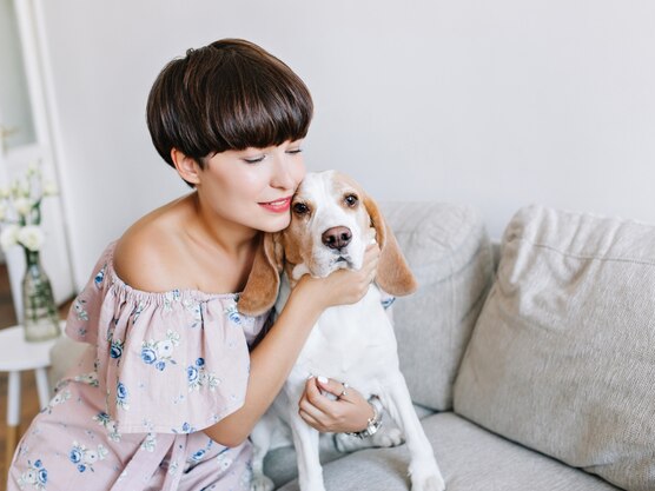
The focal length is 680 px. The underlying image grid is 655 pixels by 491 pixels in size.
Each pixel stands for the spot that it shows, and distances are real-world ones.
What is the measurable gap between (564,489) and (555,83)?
979mm

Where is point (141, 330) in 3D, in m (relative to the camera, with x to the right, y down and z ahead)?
(-0.35, 0.16, 1.27)

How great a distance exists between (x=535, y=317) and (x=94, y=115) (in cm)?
257

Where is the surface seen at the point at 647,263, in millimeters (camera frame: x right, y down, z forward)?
(632, 35, 1348)

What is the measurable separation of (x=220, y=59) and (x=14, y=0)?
3.06 m

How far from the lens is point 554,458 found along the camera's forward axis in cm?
144

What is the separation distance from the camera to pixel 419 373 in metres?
1.71

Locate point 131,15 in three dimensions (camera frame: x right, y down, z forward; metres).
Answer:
(-0.84, -0.98, 2.90)

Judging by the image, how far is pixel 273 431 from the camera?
1591 mm

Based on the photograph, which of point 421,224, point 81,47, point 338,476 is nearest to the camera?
point 338,476

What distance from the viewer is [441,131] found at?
1.98m

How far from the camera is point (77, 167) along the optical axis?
3637 millimetres

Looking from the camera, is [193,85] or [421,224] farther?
[421,224]

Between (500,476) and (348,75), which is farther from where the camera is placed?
(348,75)

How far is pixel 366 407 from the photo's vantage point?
1.40 meters

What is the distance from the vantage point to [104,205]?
3.49 m

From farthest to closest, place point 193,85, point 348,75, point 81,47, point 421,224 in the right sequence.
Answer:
point 81,47, point 348,75, point 421,224, point 193,85

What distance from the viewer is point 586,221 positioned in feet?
5.03

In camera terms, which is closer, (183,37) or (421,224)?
(421,224)

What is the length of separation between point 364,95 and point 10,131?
8.12 feet

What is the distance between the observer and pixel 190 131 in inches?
47.7

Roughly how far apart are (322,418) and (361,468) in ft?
0.78

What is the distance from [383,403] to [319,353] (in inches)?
7.6
